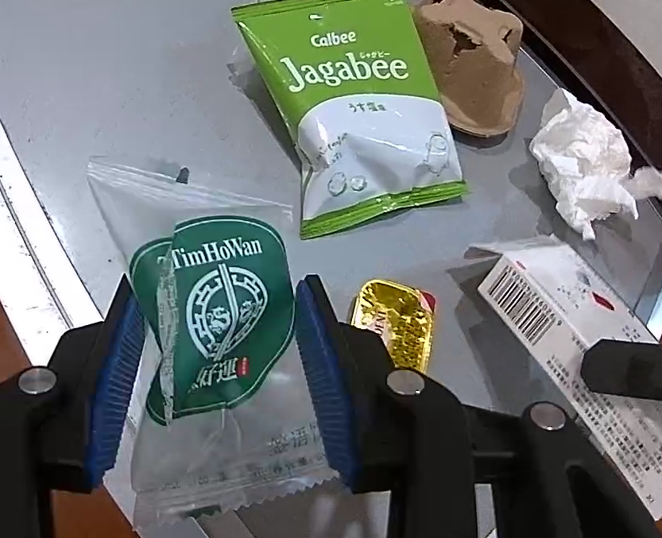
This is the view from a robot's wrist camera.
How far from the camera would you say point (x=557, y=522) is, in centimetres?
Around 5.8cm.

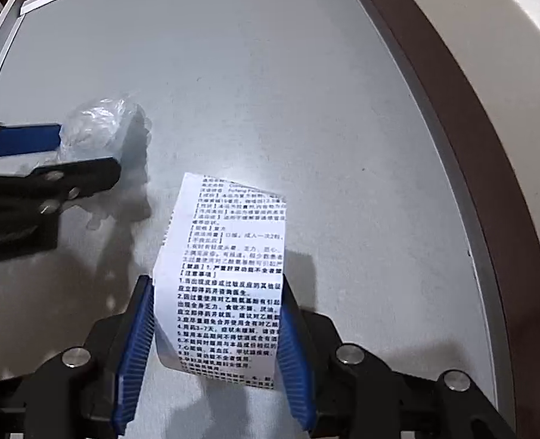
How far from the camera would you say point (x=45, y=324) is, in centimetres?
Around 17.3cm.

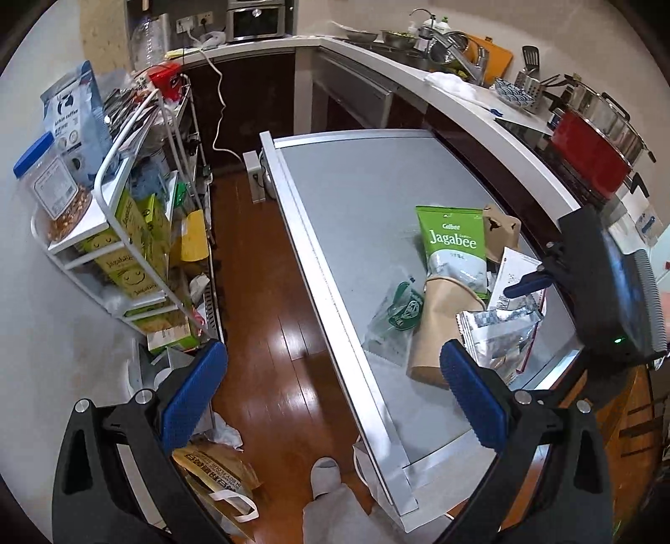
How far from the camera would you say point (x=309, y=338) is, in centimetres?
Around 96.7cm.

